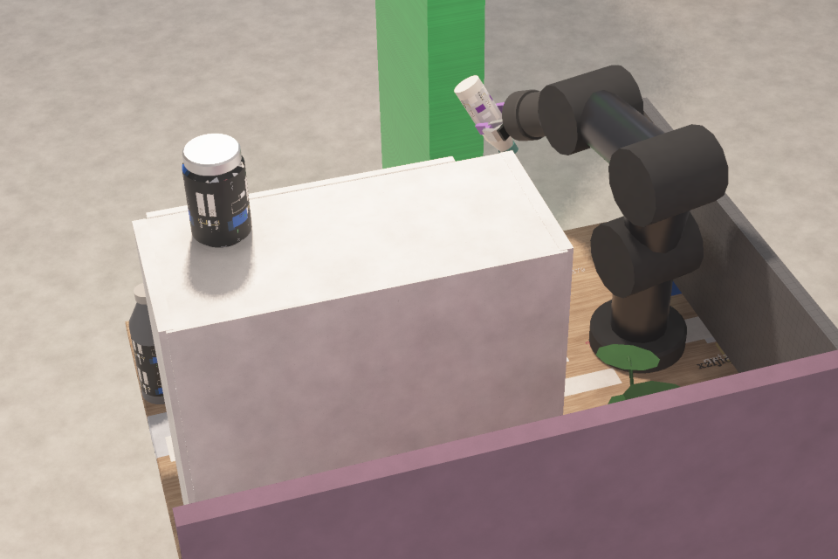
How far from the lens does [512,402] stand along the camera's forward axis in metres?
1.617

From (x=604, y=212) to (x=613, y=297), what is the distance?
162.6 centimetres

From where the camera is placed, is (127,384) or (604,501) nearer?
(604,501)

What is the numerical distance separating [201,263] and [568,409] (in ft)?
2.174

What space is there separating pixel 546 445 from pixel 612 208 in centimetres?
252.9

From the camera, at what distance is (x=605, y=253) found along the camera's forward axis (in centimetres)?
194.1

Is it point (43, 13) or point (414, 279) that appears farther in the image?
point (43, 13)

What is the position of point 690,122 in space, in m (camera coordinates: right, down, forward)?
(0.747, -0.432, 3.924)

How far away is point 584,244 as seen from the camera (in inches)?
88.32

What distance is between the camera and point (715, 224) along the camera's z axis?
1.983 metres

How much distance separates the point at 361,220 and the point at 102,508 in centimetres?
153.0

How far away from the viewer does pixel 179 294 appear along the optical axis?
145.7cm

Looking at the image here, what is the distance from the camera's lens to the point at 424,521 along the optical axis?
1.156m

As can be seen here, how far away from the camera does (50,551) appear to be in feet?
9.129

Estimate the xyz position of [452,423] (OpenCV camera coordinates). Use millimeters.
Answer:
(38, 162, 1609)

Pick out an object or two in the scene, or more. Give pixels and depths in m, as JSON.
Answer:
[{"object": "jar", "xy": [216, 190], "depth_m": 1.463}]

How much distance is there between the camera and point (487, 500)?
116.5cm
